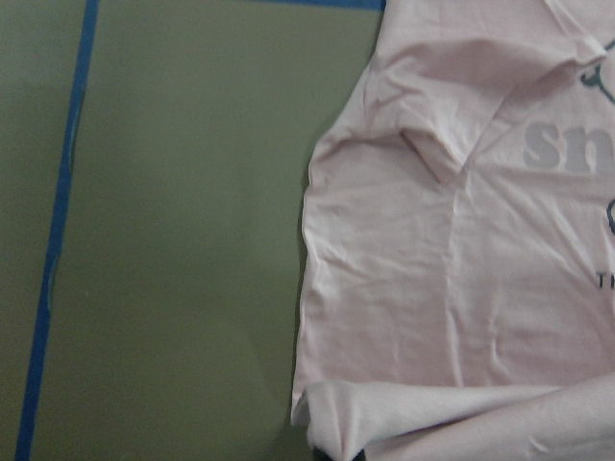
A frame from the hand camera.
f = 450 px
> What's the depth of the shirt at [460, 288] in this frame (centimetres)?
29 centimetres, roughly.
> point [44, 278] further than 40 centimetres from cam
Nope
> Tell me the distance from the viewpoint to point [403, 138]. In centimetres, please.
Roughly 31 centimetres.
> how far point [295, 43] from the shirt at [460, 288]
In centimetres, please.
That's roughly 20 centimetres.
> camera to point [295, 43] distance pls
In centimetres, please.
31 centimetres from the camera.
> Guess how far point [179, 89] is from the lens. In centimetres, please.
About 31 centimetres from the camera.
